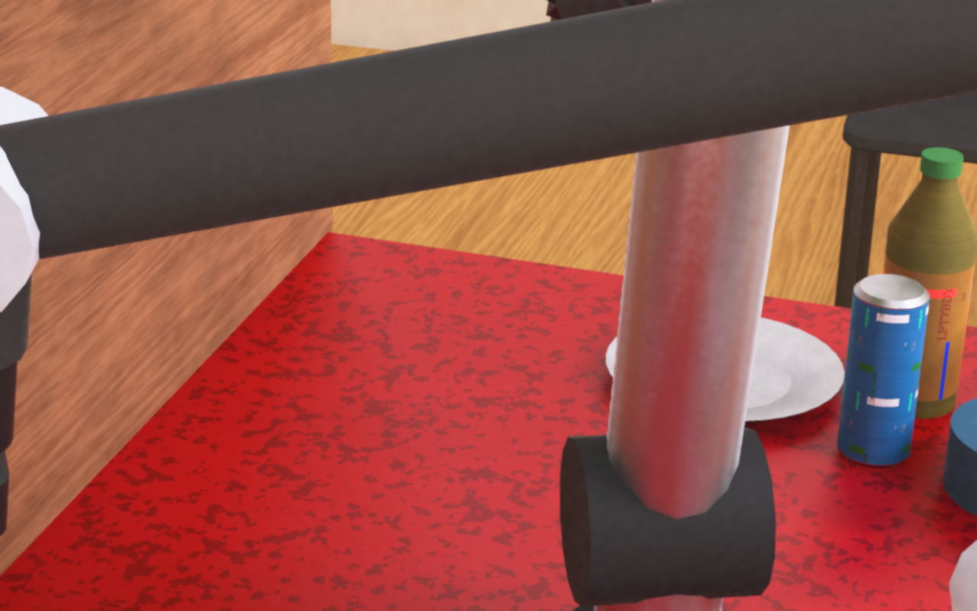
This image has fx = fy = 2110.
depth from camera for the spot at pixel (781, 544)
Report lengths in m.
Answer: 1.43 m.
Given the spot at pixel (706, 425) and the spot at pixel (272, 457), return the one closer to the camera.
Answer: The spot at pixel (706, 425).
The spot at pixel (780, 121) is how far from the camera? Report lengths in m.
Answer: 0.88 m.
